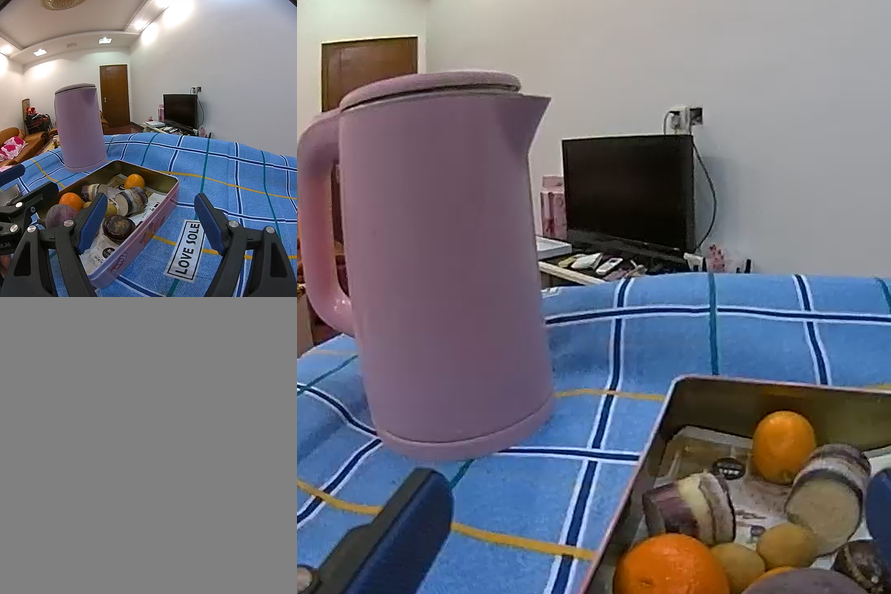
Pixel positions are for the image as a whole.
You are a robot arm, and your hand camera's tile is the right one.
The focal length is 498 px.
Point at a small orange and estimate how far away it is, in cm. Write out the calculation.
Location: (783, 446)
Edges: (758, 476), (801, 414)
Apparent size = sqrt((801 - 758)^2 + (476 - 414)^2) = 75 px
Actual size: about 4.0 cm
Distance = focal length * actual size / apparent size = 498 * 4.0 / 75 = 26.6 cm
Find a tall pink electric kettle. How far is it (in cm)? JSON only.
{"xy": [444, 262], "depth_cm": 25.2}
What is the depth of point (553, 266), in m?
2.05
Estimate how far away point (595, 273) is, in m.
1.92
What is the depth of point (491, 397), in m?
0.29
